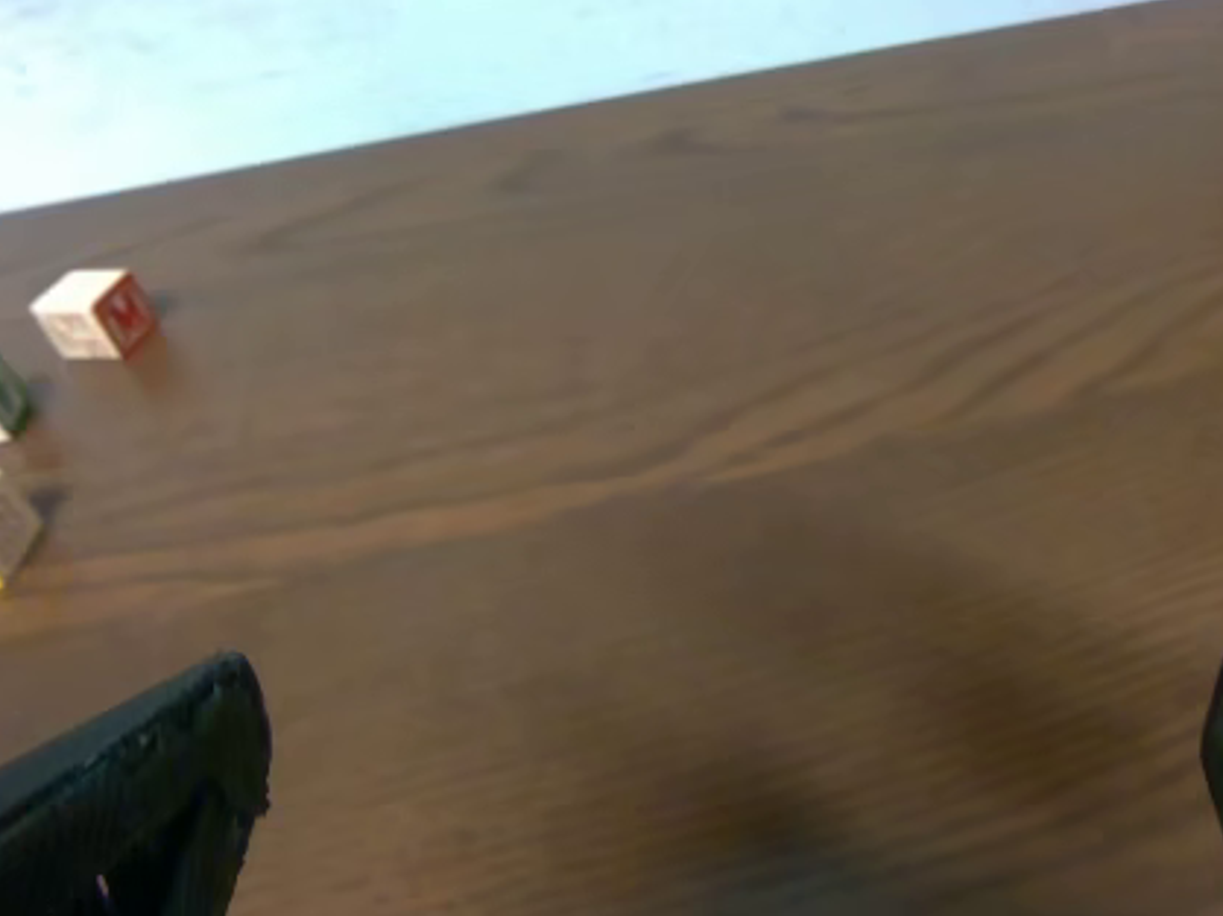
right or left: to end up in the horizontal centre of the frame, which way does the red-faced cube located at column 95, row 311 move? Right.
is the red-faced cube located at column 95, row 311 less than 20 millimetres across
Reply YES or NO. NO.
